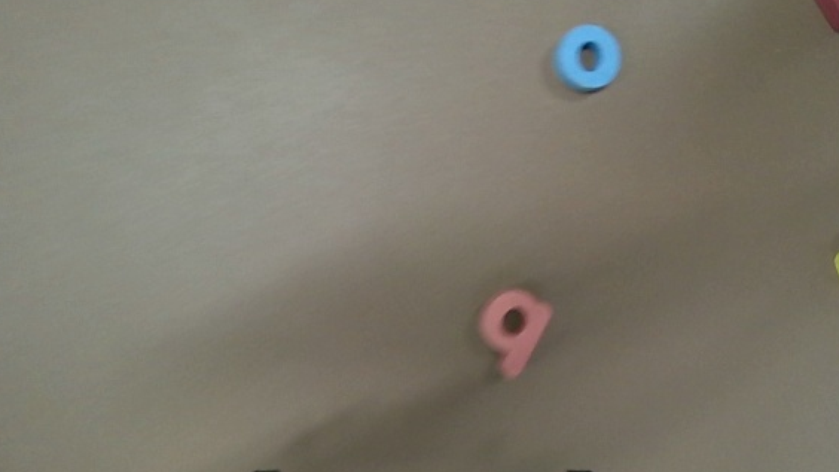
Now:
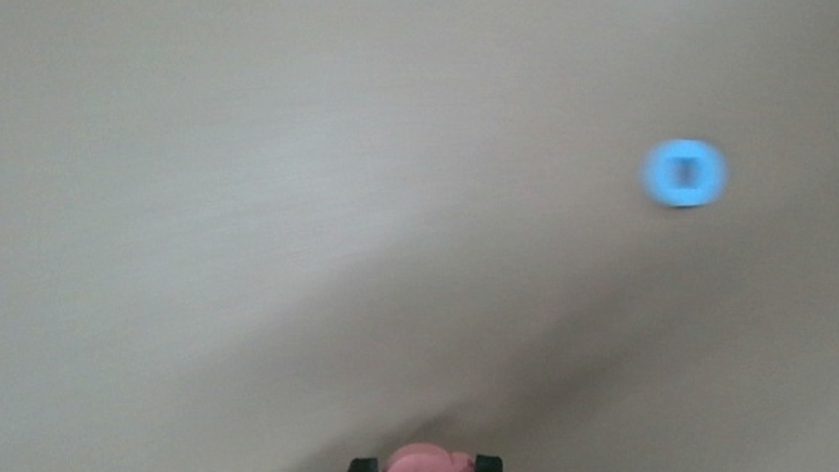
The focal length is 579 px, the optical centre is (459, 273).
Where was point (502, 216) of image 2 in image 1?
[421, 79]
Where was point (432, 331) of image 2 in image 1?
[345, 179]
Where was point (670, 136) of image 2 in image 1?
[583, 26]
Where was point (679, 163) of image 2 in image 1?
[583, 47]
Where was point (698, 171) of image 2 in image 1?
[599, 55]
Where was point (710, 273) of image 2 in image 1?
[607, 158]
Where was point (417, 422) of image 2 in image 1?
[324, 263]
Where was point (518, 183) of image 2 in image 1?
[439, 50]
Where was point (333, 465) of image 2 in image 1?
[241, 295]
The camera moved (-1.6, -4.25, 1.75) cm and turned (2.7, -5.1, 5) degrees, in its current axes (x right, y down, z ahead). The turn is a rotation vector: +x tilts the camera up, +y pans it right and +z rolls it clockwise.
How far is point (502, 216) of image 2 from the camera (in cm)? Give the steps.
Same point in image 1: (421, 79)
Lens distortion: small
With the camera's turn undone = (421, 79) rotated by (-2.7, 5.1, -5) degrees = (457, 111)
Disparity in y = 111 − 216 = -105 px
Pixels from centre = 111 − 273 = -162 px
Depth = (focal length × move down − pixels from centre × move ahead) / disparity = (579 × (-4.25) − (-162) × 1.75) / (-105) = (-2460.75 − (-283.5)) / (-105) = -2177.25 / (-105) = 20.7 cm
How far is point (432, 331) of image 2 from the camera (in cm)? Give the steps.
Same point in image 1: (345, 179)
Lens distortion: small
With the camera's turn undone = (345, 179) rotated by (-2.7, 5.1, -5) degrees = (392, 216)
Disparity in y = 216 − 331 = -115 px
Pixels from centre = 216 − 273 = -57 px
Depth = (focal length × move down − pixels from centre × move ahead) / disparity = (579 × (-4.25) − (-57) × 1.75) / (-115) = (-2460.75 − (-99.75)) / (-115) = -2361 / (-115) = 20.5 cm
